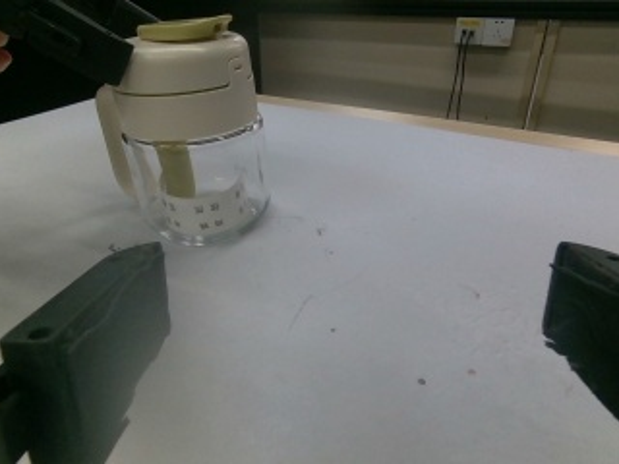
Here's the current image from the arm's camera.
measured depth of the surface at (26, 144) = 17.5 inches
real distance the surface at (523, 31) to the surface at (207, 304) = 55.9 inches
range to the surface at (207, 304) = 8.6 inches
additional distance the surface at (523, 31) beyond the surface at (53, 242) = 38.9 inches
distance camera to the surface at (358, 203) = 11.9 inches
estimated depth of the surface at (614, 78) = 47.7 inches
range to the surface at (101, 418) = 2.6 inches
3D distance between the surface at (26, 144) and the surface at (53, 242) = 9.2 inches
